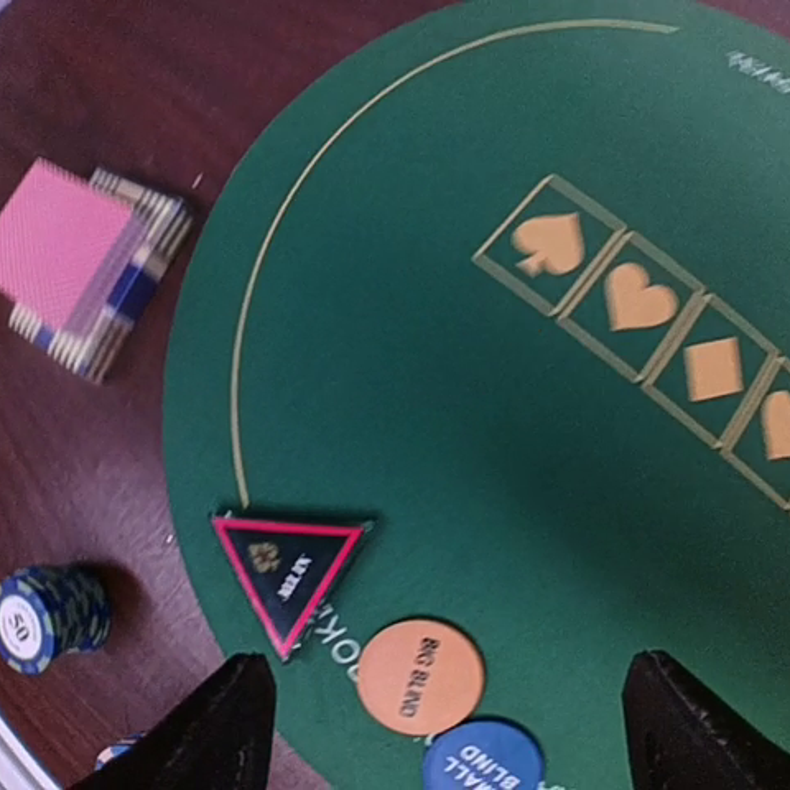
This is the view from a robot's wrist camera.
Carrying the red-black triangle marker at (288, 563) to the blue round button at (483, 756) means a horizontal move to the right in the frame.
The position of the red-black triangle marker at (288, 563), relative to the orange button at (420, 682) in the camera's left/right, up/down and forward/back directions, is 0.05 m left, 0.05 m up and 0.00 m forward.
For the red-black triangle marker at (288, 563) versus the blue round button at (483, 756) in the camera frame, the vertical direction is up.
